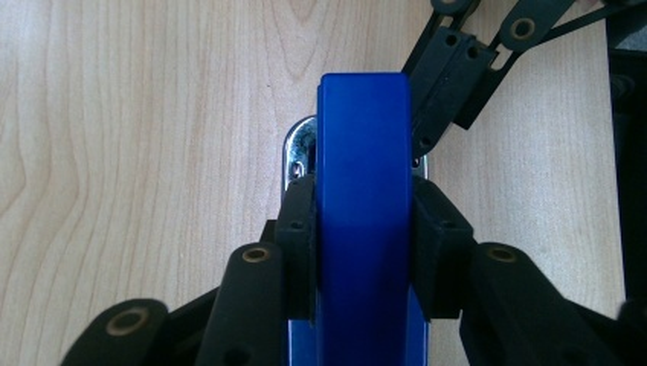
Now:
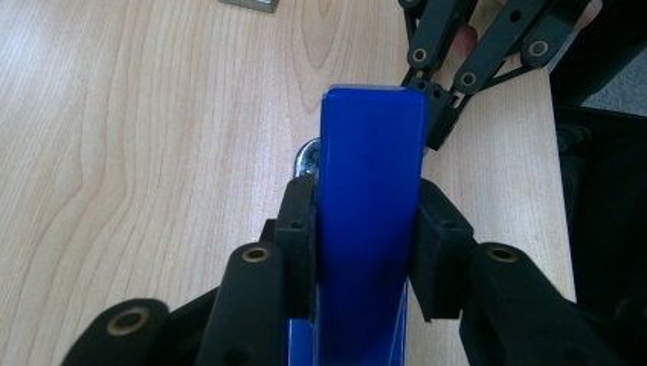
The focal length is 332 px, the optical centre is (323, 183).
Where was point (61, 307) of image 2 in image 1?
[17, 329]
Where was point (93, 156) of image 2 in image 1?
[35, 147]
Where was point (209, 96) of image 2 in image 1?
[170, 64]
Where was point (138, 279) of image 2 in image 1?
[102, 294]
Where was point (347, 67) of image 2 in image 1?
[341, 18]
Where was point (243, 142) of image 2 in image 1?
[215, 122]
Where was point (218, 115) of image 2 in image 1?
[183, 88]
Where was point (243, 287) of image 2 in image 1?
on the gripper
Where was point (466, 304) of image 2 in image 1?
on the gripper
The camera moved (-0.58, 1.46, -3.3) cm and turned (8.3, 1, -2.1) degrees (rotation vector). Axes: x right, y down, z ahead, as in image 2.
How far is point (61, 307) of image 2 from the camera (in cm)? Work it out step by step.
In image 1: (17, 329)
Lens distortion: small
Without the rotation = (17, 329) rotated by (-8.3, -1, 2.1) degrees = (-25, 381)
Shift in x = -25 − 61 = -86 px
Pixels from centre = -25 − 323 = -348 px
Depth = (focal length × move right − pixels from centre × move ahead) / shift = (332 × (-0.58) − (-348) × (-3.3)) / (-86) = (-192.56 − 1148.4) / (-86) = -1340.96 / (-86) = 15.6 cm
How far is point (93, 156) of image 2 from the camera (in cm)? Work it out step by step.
In image 1: (35, 147)
Lens distortion: small
Without the rotation = (35, 147) rotated by (-8.3, -1, 2.1) degrees = (28, 184)
Shift in x = 28 − 93 = -65 px
Pixels from centre = 28 − 323 = -295 px
Depth = (focal length × move right − pixels from centre × move ahead) / shift = (332 × (-0.58) − (-295) × (-3.3)) / (-65) = (-192.56 − 973.5) / (-65) = -1166.06 / (-65) = 17.9 cm
